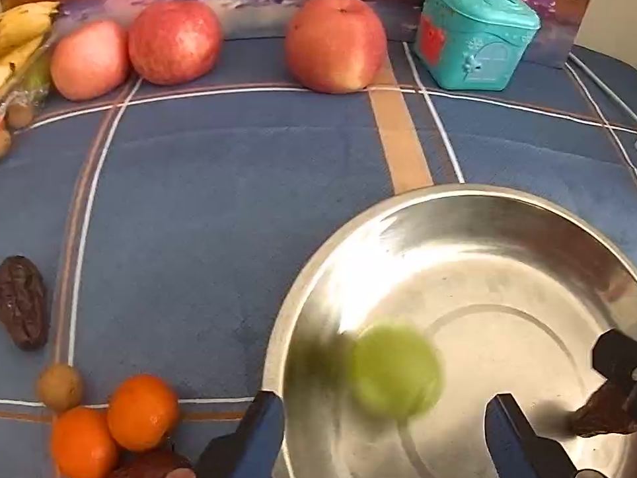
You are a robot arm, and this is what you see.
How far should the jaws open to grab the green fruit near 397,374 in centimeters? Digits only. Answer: 3.9
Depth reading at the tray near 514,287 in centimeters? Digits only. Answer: 23.0
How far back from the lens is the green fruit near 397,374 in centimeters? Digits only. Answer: 16.3
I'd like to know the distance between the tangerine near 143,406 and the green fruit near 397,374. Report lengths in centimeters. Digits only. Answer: 10.8
